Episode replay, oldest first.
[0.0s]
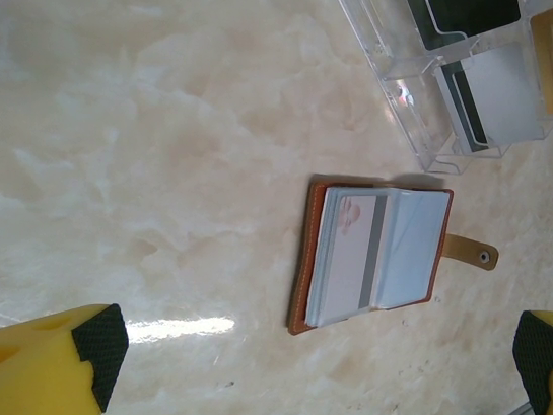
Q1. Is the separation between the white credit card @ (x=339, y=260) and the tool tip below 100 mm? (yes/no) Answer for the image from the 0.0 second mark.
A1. No.

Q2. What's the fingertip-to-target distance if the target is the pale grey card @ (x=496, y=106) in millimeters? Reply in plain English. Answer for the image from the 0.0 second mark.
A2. I'd put it at 246 mm.

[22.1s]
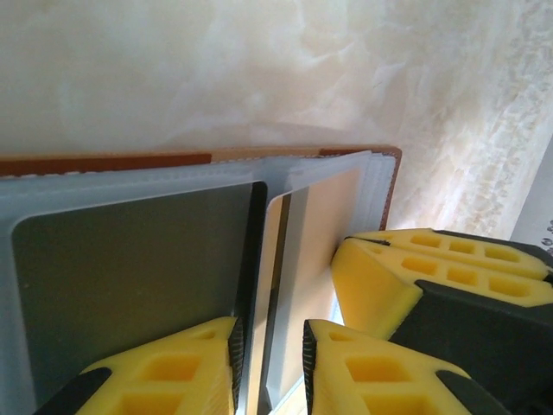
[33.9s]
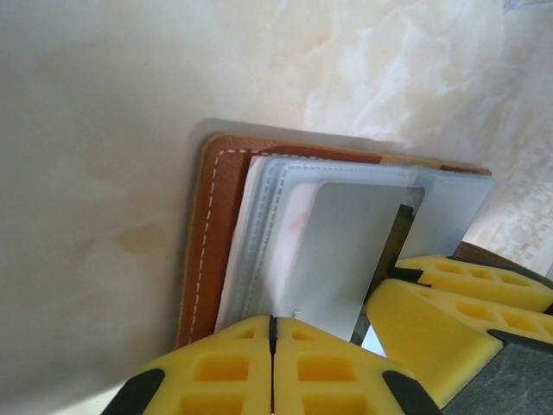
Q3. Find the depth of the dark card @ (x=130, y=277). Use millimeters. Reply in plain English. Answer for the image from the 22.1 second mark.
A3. 66 mm or so.

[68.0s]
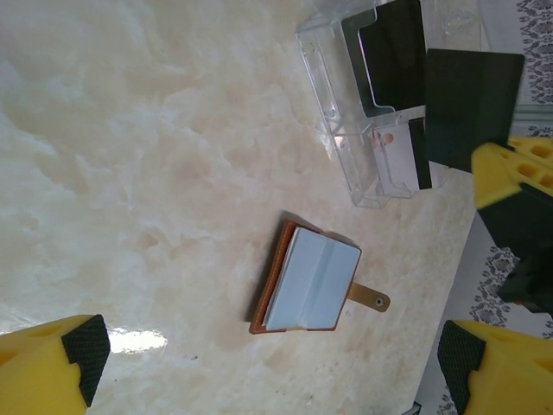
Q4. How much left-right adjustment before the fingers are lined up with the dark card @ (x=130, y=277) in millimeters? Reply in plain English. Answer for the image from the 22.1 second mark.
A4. 28 mm to the left, roughly.

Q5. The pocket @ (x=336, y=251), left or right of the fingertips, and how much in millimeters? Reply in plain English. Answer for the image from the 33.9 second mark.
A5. 18 mm to the right, roughly.

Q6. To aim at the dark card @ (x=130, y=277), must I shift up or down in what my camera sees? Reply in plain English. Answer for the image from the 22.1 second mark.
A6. It has to go up to point at the dark card @ (x=130, y=277).

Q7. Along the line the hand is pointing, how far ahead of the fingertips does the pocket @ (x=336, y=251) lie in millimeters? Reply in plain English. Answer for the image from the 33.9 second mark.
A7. Around 13 mm forward.

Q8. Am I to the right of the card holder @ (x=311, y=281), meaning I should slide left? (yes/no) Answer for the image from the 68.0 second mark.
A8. No.

